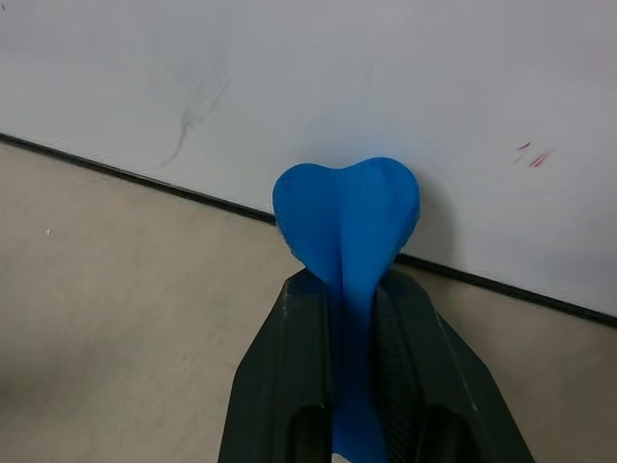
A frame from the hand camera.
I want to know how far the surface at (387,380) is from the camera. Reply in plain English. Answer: The distance from the camera to the surface at (387,380) is 7.2 cm.
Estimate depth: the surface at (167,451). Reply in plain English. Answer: Looking through the camera, the surface at (167,451) is about 12.0 cm away.
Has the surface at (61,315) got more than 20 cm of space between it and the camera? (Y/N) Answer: N
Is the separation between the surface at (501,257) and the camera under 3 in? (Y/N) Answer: N
